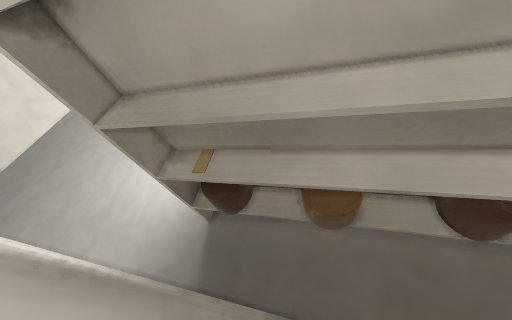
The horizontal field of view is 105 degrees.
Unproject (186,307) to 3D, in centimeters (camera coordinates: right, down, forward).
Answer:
(-18.7, 39.7, 53.4)

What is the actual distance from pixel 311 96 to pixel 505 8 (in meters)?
0.554

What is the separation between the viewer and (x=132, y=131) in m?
1.229

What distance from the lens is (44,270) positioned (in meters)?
0.515

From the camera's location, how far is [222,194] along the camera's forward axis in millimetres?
1453

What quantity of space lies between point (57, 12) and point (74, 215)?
2.761 metres

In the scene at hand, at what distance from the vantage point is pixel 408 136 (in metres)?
0.967

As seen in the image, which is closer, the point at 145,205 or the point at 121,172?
the point at 145,205

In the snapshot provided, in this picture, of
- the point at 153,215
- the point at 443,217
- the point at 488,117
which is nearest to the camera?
the point at 488,117

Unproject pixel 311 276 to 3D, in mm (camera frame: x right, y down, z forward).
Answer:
(429, 901, 1537)

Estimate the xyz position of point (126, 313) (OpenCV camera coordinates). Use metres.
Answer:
(-0.189, 0.224, 0.290)

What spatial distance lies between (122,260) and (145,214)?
0.496 m

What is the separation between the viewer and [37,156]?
396.5 cm

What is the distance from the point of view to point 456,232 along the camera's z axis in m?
1.171

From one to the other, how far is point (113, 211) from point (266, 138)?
2.403m

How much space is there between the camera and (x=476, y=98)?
524 mm

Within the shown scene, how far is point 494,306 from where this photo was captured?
3.938 feet

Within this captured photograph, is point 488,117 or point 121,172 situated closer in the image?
point 488,117

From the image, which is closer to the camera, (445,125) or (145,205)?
(445,125)

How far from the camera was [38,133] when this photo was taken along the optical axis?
4.473 metres

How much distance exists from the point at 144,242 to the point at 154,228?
0.523 feet

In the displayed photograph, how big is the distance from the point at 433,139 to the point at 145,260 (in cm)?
246.9

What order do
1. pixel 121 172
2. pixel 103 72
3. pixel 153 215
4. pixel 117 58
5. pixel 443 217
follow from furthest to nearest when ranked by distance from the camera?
pixel 121 172, pixel 153 215, pixel 443 217, pixel 103 72, pixel 117 58
